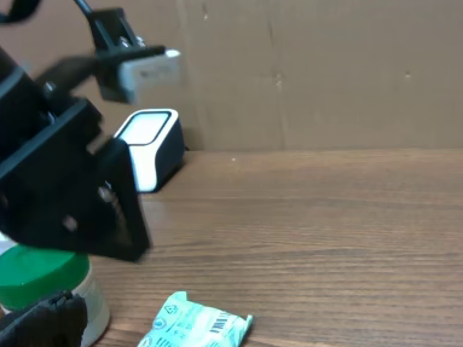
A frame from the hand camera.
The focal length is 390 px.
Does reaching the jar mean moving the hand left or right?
The answer is left.

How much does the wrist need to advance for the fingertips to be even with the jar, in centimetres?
About 15.6 cm along the axis.

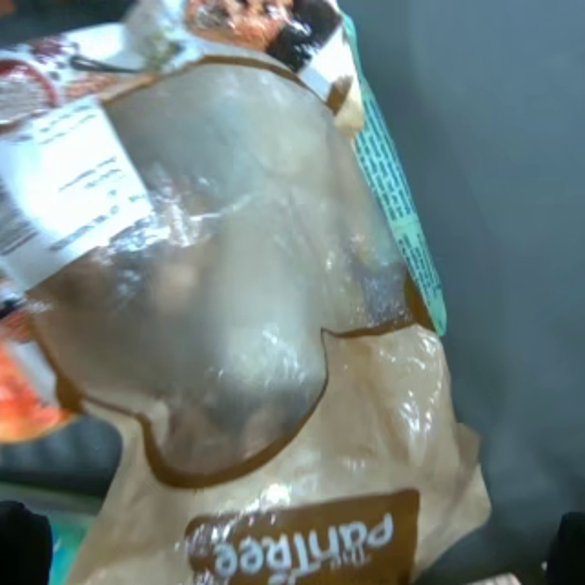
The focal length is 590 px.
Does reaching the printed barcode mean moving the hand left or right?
The answer is left.

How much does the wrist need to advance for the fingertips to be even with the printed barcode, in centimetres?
About 8.0 cm along the axis.

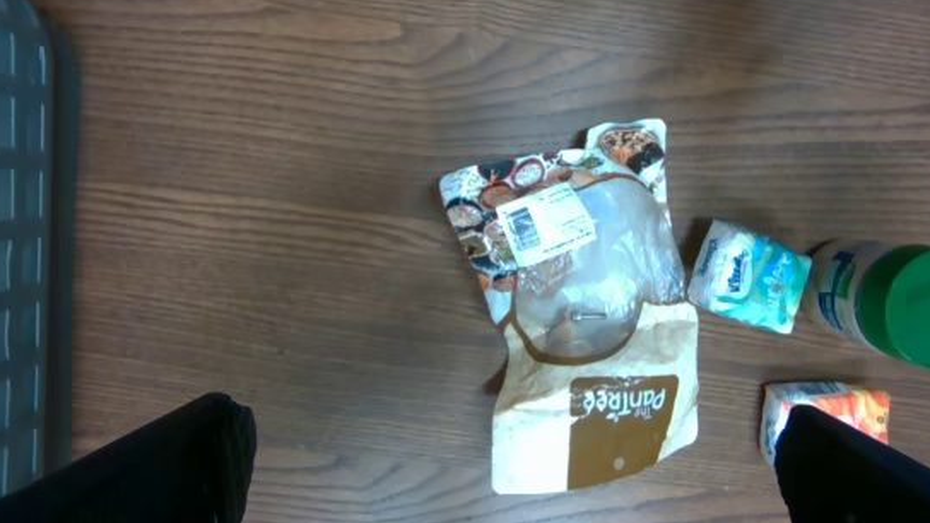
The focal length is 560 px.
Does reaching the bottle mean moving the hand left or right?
The answer is right.

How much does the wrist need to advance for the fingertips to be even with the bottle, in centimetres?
About 17.8 cm along the axis.

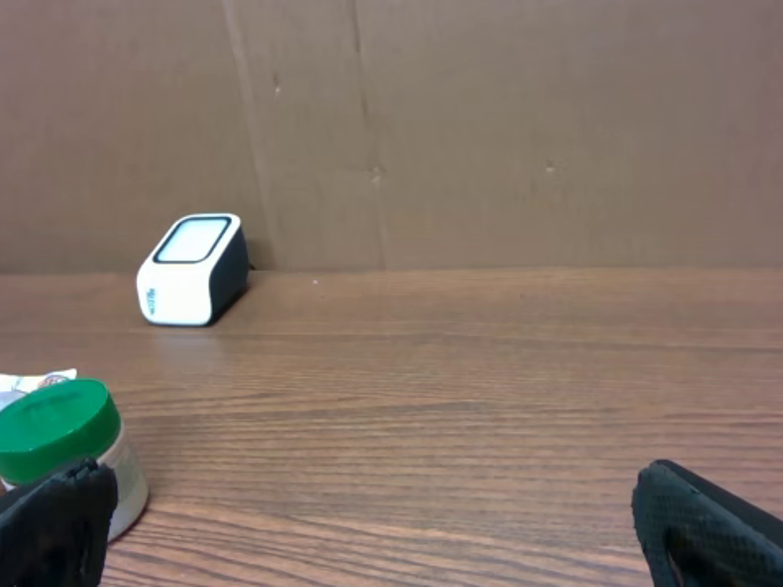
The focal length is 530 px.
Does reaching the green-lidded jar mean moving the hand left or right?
The answer is left.

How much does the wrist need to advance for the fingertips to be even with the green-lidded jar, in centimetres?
About 16.3 cm along the axis.

